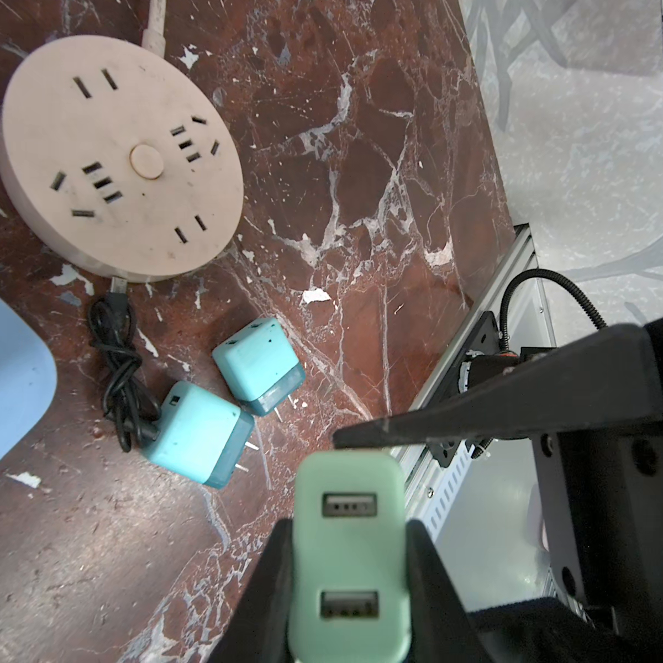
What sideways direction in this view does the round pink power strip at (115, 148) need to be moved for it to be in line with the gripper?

Right

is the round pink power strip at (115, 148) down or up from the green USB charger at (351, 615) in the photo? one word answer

Up

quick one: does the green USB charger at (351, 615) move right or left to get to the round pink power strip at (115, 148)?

Left

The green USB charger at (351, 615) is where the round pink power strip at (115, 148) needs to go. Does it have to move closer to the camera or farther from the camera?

Closer

